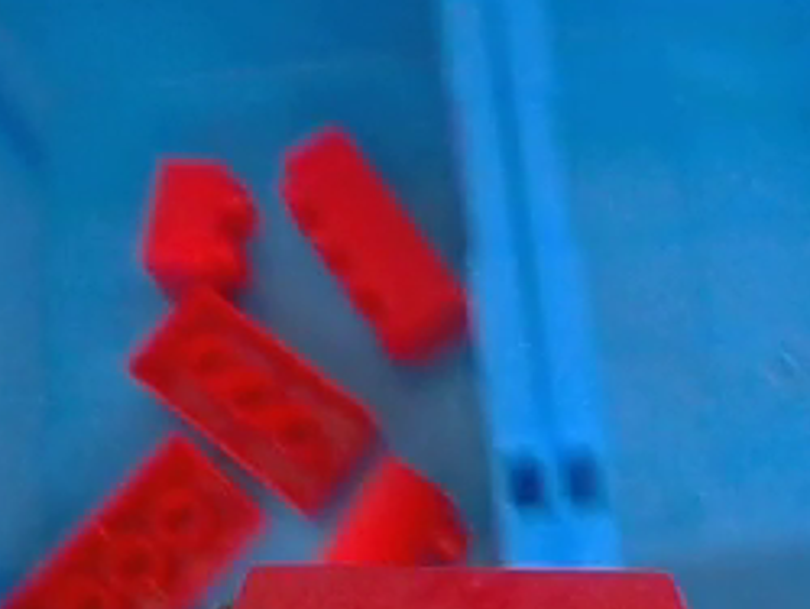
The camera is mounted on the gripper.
Verify: width of the bright red studded plastic brick located at column 202, row 215 > 0.02 meters? (yes/no)
Answer: Yes.
How far should the jaws open to grab the small red lego located at column 296, row 432? Use metres. Digits only.
Answer: 0.032
Estimate the camera's range to the small red lego located at column 296, row 432. Use metres. Digits only.
Answer: 0.333
